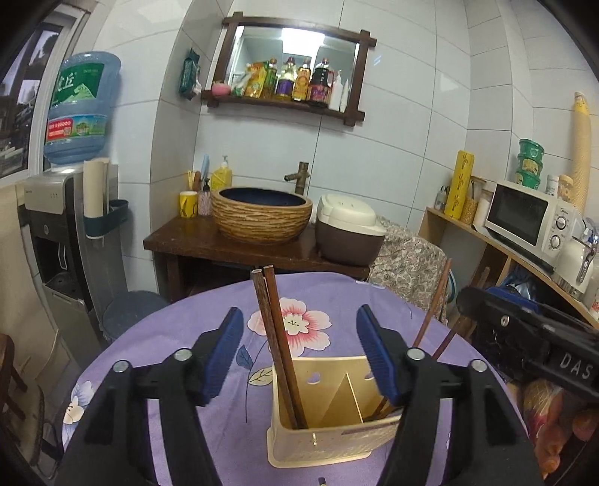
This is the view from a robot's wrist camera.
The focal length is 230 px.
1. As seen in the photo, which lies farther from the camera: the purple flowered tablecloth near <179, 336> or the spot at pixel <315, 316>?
spot at pixel <315, 316>
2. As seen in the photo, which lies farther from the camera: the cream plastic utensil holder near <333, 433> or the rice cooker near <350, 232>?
rice cooker
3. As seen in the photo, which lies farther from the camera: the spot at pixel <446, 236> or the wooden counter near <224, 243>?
spot at pixel <446, 236>
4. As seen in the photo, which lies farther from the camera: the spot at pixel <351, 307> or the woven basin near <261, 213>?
woven basin near <261, 213>
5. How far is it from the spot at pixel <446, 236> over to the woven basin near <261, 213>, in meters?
1.126
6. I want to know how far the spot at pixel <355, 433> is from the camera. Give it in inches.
5.2
